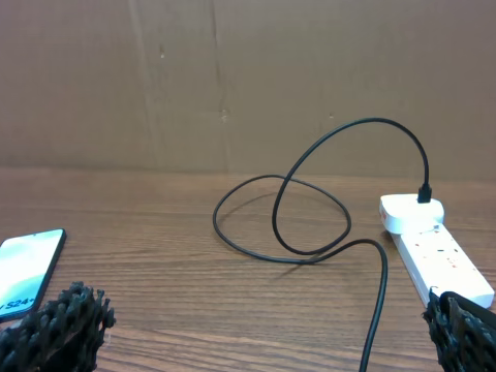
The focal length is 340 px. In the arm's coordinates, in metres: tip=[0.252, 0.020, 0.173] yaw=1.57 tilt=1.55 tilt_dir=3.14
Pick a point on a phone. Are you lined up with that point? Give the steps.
Phone: pixel (5, 293)
Spot straight below the gripper: below the image
Gap right in the image: about -0.291 m
Gap up in the image: about 0.197 m
Image right, in the arm's axes = (cos(yaw), sin(yaw)) = (cos(1.57), sin(1.57)) = (0.001, 1.000)
Image up, in the arm's axes = (-sin(yaw), cos(yaw)) = (-1.000, 0.001)
Move = gap right * image right + gap up * image up = -0.291 * (0.001, 1.000) + 0.197 * (-1.000, 0.001) = (-0.197, -0.291) m
Target = tip + move = (0.252, 0.020) + (-0.197, -0.291) = (0.055, -0.271) m
Distance to move = sqrt((-0.197)^2 + (-0.291)^2) = 0.351 m
Lined up (within 0.02 m)? 0.351 >= 0.02, so no
